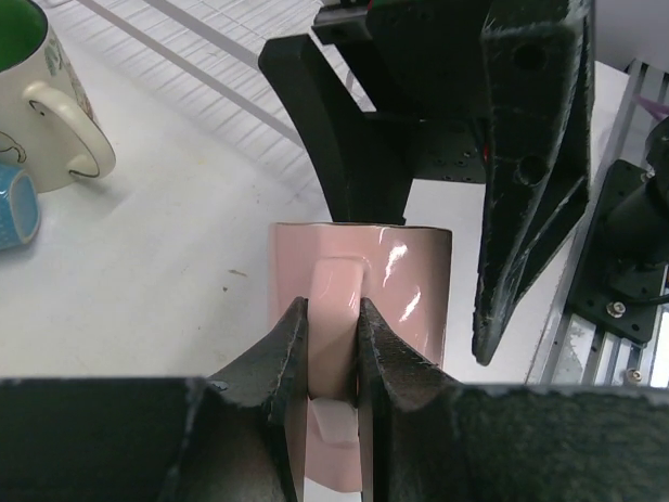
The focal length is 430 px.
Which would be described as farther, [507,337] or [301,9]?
[301,9]

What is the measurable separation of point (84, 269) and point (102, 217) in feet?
0.158

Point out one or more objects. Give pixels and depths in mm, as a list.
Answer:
- green-lined mug (34, 100): 283 mm
- blue mug (9, 209): 289 mm

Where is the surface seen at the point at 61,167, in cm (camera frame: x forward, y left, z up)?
(34.2, 22.0, 6.7)

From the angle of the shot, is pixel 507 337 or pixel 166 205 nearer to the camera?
pixel 507 337

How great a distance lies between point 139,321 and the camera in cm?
31.0

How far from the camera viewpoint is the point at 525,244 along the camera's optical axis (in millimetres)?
153

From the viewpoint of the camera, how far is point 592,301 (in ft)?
1.154

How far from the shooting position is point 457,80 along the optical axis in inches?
5.56

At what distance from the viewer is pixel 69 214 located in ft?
1.136

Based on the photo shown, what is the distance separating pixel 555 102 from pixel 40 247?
1.190ft

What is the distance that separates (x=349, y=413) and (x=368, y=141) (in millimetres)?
103

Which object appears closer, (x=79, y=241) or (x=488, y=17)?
(x=488, y=17)

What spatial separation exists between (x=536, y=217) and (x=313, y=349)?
0.093 meters

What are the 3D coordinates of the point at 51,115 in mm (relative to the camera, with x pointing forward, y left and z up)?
(302, 201, 96)

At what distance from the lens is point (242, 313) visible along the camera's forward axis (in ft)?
1.053

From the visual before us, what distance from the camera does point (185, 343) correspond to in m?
0.306

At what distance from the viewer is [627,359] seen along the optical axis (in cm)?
33.8
